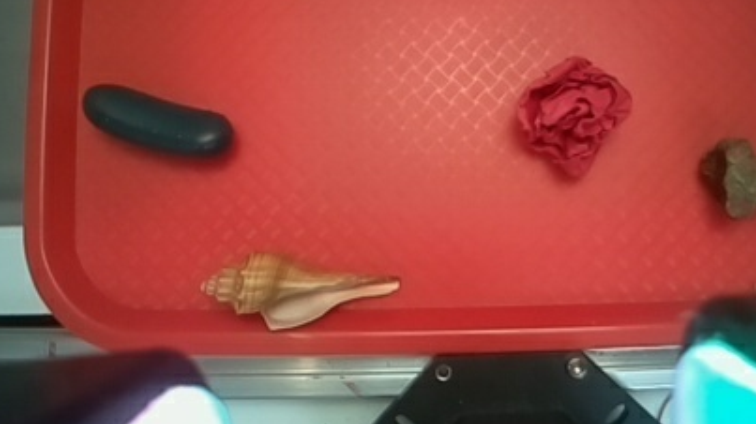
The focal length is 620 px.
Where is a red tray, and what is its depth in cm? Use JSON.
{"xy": [451, 323], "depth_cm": 27.8}
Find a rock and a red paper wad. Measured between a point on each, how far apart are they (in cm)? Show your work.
Rock: at (745, 179), depth ≈ 26.7 cm
Red paper wad: at (573, 117), depth ≈ 26.7 cm
Difference across the image ≈ 8.0 cm
Depth difference = 26.7 - 26.7 = 0.0 cm
Distance = √(difference across the image² + depth difference²) = √(8.0² + 0.0²) = 8.0 cm
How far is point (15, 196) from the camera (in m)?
0.30
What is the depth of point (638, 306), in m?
0.29
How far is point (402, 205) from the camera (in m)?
0.29
